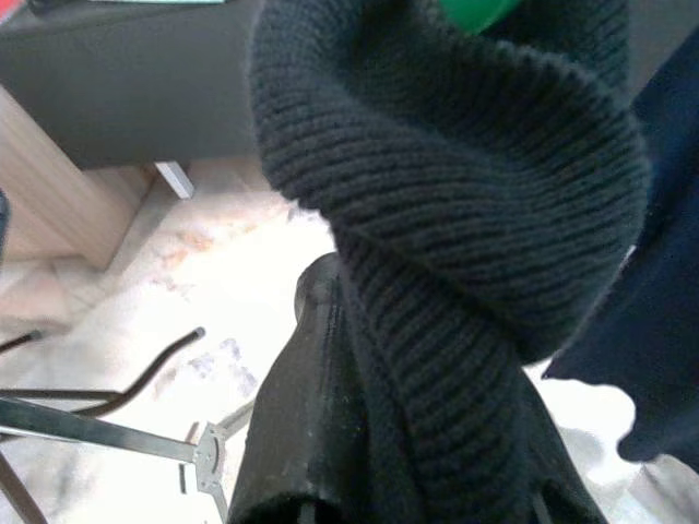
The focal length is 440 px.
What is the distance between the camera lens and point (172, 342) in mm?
916

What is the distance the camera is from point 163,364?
805 mm

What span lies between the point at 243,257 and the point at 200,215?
0.694ft

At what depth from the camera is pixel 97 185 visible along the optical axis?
104.7 centimetres

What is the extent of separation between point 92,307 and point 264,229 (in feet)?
1.443

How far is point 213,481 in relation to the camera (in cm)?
51.6

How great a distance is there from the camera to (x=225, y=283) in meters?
0.978

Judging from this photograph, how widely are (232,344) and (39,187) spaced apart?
522 mm

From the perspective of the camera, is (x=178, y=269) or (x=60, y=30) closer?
(x=60, y=30)

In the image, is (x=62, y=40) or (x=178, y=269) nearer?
(x=62, y=40)

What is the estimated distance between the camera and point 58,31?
0.788 meters

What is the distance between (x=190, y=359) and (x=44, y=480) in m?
0.319

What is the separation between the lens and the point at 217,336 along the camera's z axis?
0.900m

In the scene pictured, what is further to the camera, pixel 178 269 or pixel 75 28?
pixel 178 269

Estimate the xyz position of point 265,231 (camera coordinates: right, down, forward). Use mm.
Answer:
(-202, -81, 1043)

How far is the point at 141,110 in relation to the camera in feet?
2.874

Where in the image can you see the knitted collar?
[481, 218]

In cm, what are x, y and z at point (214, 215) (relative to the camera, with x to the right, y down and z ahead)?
(-34.6, -12.9, 111.8)
